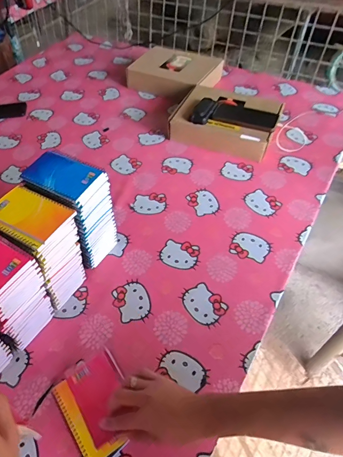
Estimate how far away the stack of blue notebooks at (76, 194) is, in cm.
69.1
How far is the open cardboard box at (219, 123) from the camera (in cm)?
98.2
